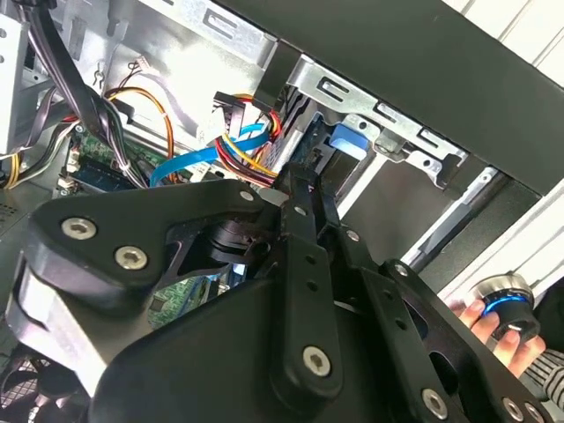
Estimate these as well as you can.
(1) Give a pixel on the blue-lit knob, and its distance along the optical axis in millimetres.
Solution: (505, 302), 387 millimetres
